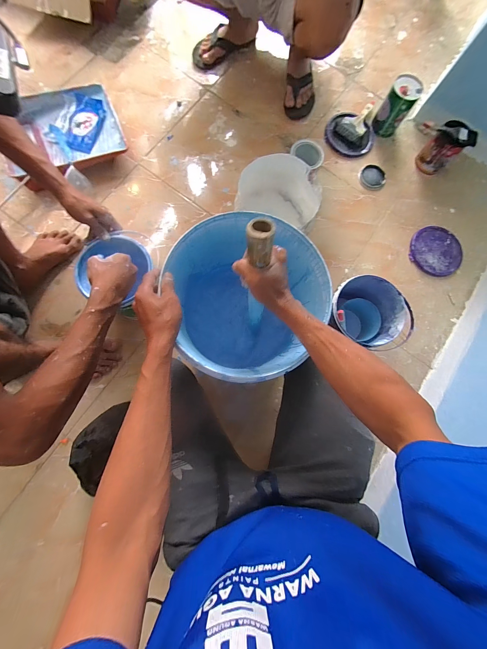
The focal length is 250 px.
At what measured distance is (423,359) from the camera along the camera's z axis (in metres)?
0.806

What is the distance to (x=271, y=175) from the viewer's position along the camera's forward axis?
78.5cm

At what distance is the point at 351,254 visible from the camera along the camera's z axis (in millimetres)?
854

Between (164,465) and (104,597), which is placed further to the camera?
(164,465)

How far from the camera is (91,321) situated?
42.1cm

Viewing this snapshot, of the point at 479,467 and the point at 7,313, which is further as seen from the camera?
the point at 7,313

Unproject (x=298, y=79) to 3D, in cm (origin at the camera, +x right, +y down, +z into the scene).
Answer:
(20.0, -88.9, 89.9)

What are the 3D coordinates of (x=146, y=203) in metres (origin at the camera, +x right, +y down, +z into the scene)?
(-0.320, -0.402, 0.820)

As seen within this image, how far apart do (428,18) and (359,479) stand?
175.4 cm

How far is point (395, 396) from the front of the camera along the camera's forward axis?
30.4cm

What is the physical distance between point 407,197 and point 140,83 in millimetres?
1051

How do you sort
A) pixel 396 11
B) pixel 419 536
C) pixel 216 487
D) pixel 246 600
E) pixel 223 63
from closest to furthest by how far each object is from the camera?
1. pixel 419 536
2. pixel 246 600
3. pixel 216 487
4. pixel 223 63
5. pixel 396 11

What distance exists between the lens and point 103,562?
0.794 ft

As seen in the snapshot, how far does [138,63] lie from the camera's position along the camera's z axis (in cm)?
91.7

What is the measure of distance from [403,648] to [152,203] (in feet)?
3.237

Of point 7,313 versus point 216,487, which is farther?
point 7,313

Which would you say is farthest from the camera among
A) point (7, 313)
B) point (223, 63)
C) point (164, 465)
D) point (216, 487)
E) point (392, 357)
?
point (223, 63)

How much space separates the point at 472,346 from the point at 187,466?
864 millimetres

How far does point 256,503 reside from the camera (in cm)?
42.5

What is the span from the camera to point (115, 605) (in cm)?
21.4

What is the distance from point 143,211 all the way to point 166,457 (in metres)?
0.770

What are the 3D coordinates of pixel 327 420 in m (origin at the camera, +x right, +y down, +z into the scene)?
(0.162, 0.185, 0.478)

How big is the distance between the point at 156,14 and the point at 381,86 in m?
0.916
